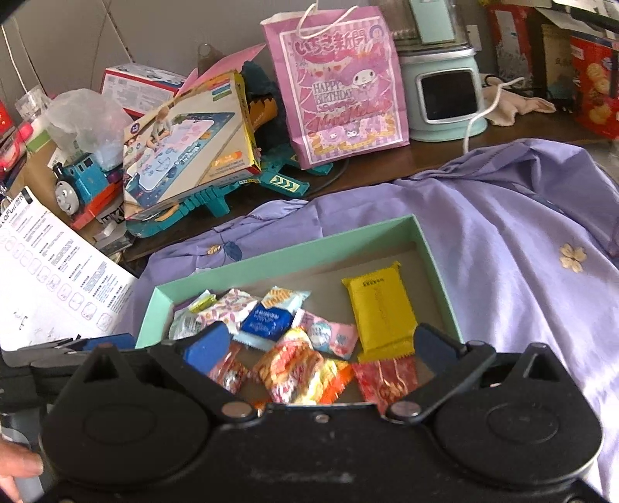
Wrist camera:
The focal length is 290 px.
Give me the depth of the pale-green appliance at (445,97). Report lengths in inches.
About 16.4 inches
closer to camera: the spot at pixel (180,198) or the pink-patterned white packet at (226,310)?
The pink-patterned white packet at (226,310)
Depth of the mint-green box at (294,252) from the viewer? Report lengths in inches.
About 13.5 inches
I want to know how far the pink gift bag at (337,85) is from the camera. Report lengths in inches.
About 15.1 inches
Is the cloth at (503,240) less than 8 inches away from where the picture was taken?
Nope
How much depth separates the blue packet at (267,319) from the blue toy train at (77,182)? Report lengths in inches.
About 7.1 inches
